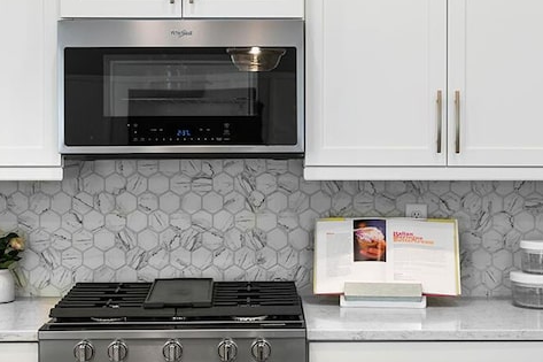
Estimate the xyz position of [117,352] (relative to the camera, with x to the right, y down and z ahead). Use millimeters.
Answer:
(-434, 483, 2309)

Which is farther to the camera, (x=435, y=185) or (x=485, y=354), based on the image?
(x=435, y=185)

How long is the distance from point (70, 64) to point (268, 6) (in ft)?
2.11

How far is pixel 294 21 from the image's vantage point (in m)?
2.57

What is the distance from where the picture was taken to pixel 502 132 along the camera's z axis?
261 cm

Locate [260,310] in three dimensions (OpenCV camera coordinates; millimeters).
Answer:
(-34, 385, 2419)

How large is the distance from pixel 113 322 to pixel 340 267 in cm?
81

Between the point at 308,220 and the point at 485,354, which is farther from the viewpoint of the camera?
the point at 308,220

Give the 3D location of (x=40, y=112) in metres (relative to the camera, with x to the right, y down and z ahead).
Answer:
(-0.73, -0.22, 2.61)

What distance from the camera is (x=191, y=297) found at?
254 cm

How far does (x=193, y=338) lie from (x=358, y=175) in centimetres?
74

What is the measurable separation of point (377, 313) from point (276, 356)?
425mm

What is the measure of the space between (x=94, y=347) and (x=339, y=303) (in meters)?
0.84

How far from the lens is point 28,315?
8.47 ft

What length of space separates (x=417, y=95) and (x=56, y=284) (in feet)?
4.68

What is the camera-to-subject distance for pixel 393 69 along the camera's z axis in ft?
8.53

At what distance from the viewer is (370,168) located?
261 centimetres

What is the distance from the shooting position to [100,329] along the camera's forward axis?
234cm

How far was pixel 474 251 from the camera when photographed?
295 centimetres

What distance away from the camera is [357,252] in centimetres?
279

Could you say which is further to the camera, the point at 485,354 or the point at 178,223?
the point at 178,223
